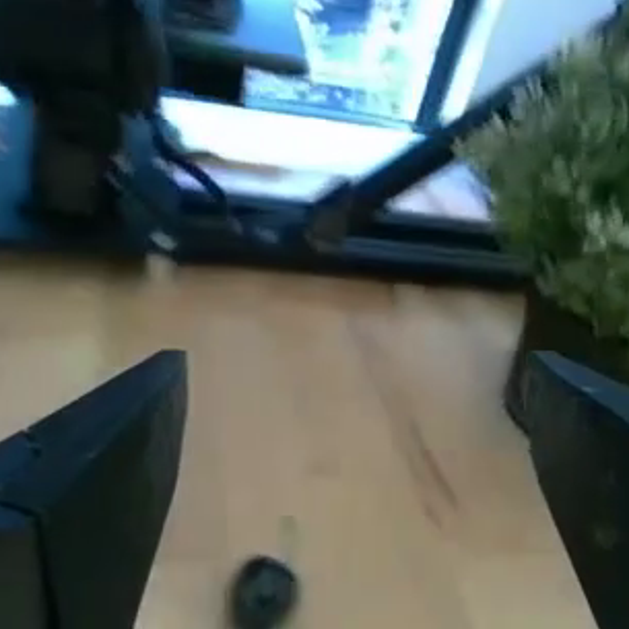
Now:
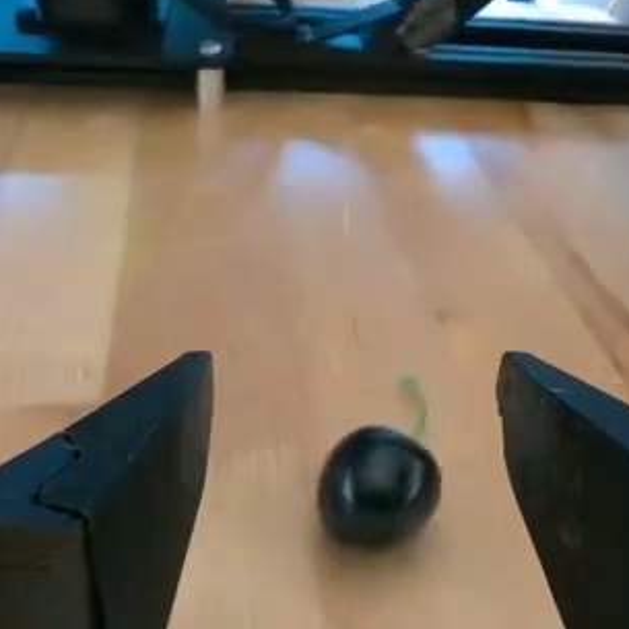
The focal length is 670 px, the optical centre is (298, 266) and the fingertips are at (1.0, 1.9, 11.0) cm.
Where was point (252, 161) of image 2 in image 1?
[188, 330]
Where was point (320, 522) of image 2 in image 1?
[227, 620]
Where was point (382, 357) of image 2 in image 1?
[272, 499]
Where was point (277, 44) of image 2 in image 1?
[214, 236]
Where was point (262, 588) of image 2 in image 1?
out of view
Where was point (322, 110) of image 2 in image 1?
[242, 285]
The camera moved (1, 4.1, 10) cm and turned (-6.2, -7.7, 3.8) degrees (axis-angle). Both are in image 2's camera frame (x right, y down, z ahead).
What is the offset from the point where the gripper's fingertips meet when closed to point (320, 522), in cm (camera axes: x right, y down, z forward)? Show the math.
Match in image 1: (227, 620)
Lens distortion: small
Corrected for the turn = (227, 620) rotated by (6.2, 7.7, -3.8) degrees = (339, 532)
Parallax in x = 339 - 320 = 19 px
Pixels from centre = 339 - 298 = 41 px
Depth = (focal length * move right - pixels from centre * move ahead) / parallax = (670 * 1 - 41 * 10) / 19 = (670 - 410) / 19 = 260 / 19 = 13.7 cm
Right of the camera = (x - centre x) * depth / focal length = (320 - 298) * 13.7 / 670 = 0.4 cm
Down from the camera = (y - centre y) * depth / focal length = (522 - 266) * 13.7 / 670 = 5.2 cm
Offset = (right, down, depth) - fingertips = (0.4, 5.2, 13.7) - (1.0, 1.9, 11.0) = (-0.6, 3.3, 2.7) cm
Between the fingers? no
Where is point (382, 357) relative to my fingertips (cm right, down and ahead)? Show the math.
Match in image 1: (272, 499)
Lens distortion: small
Corrected for the turn = (272, 499) rotated by (6.2, 7.7, -3.8) degrees = (374, 420)
Parallax in y = 420 - 357 = 63 px
Pixels from centre = 420 - 266 = 154 px
Depth = (focal length * move down - pixels from centre * move ahead) / parallax = (670 * 4.1 - 154 * 10) / 63 = (2747 - 1540) / 63 = 1207 / 63 = 19.2 cm
Right of the camera = (x - centre x) * depth / focal length = (382 - 298) * 19.2 / 670 = 2.4 cm
Down from the camera = (y - centre y) * depth / focal length = (357 - 266) * 19.2 / 670 = 2.6 cm
Offset = (right, down, depth) - fingertips = (2.4, 2.6, 19.2) - (1.0, 1.9, 11.0) = (1.4, 0.7, 8.2) cm
Between the fingers? no
